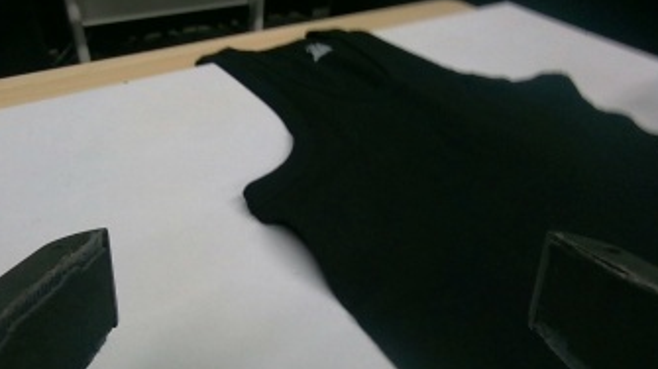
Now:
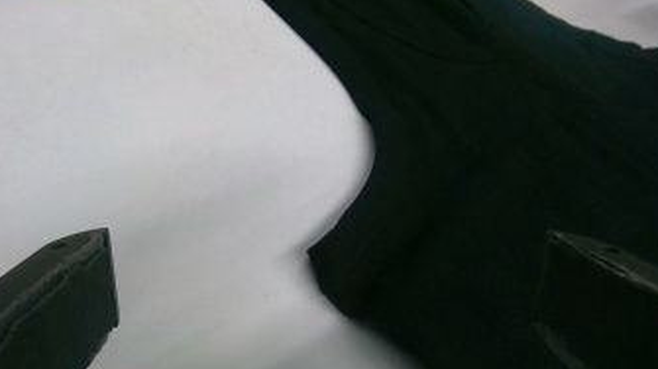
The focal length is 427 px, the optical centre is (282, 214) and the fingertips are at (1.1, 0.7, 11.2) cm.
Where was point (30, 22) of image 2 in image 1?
[97, 103]
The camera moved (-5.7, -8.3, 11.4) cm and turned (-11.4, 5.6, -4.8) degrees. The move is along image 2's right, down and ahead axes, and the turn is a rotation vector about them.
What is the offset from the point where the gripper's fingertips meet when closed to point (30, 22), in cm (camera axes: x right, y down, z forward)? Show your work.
Match in image 1: (97, 103)
Lens distortion: small
Corrected for the turn = (97, 103) rotated by (11.4, -5.6, 4.8) degrees = (42, -22)
Parallax in y = -22 − 22 = -44 px
Pixels from centre = -22 − 214 = -236 px
Depth = (focal length × move down − pixels from centre × move ahead) ÷ parallax = (427 × (-8.3) − (-236) × 11.4) ÷ (-44) = (-3544.1 − (-2690.4)) ÷ (-44) = -853.7 ÷ (-44) = 19.4 cm
Right of the camera ≈ -11.6 cm
Down from the camera ≈ -8.8 cm
From the fingertips = (right, down, depth) − fingertips = (-11.6, -8.8, 19.4) − (1.1, 0.7, 11.2) = (-12.7, -9.5, 8.2) cm
Between the fingers? no
